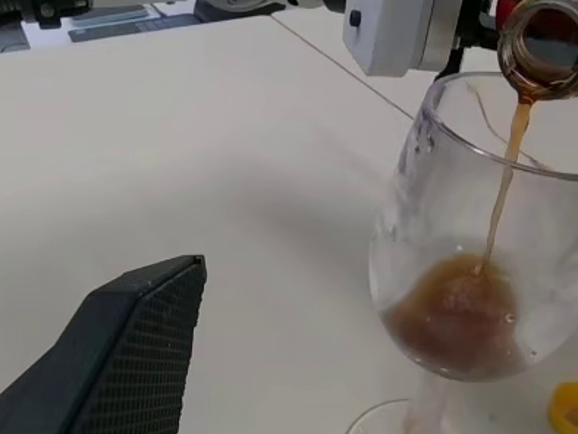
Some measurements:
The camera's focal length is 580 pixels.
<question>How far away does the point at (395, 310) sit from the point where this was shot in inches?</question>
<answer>6.9in</answer>
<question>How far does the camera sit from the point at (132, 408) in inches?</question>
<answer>2.9in</answer>
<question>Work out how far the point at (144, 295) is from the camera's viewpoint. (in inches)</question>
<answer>3.1in</answer>
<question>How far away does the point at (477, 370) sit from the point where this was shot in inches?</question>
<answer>6.7in</answer>
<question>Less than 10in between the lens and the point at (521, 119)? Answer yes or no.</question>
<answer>yes</answer>
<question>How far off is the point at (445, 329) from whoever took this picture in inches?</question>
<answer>6.5in</answer>
